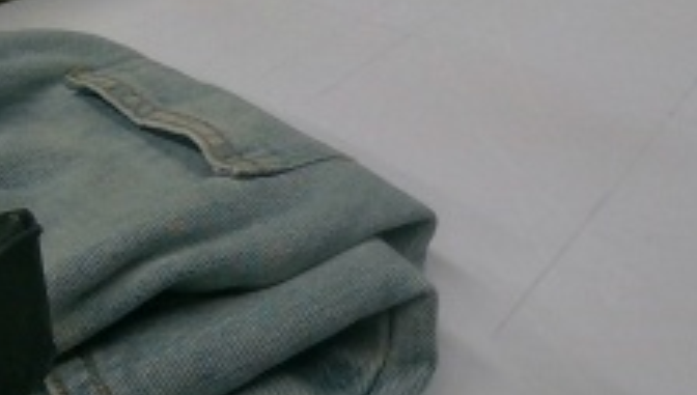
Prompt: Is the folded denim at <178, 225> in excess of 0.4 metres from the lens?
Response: no

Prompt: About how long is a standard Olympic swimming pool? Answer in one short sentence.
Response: An Olympic swimming pool is 50 metres long.

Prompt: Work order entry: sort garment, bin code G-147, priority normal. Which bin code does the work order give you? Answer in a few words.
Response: Bin code G-147

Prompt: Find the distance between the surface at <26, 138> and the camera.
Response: about 0.191 metres

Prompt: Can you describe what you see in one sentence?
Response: A faded blue denim garment with a pocket lies bunched up on a pale surface marked with thin lines, with a dark object at the left edge.

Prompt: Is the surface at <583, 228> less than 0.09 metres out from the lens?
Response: no

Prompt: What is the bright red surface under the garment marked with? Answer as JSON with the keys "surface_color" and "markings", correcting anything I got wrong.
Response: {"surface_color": "pale grey or off-white, not bright red", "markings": "thin straight lines"}

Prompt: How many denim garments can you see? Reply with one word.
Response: One

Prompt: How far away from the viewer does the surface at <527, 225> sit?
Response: about 0.215 metres

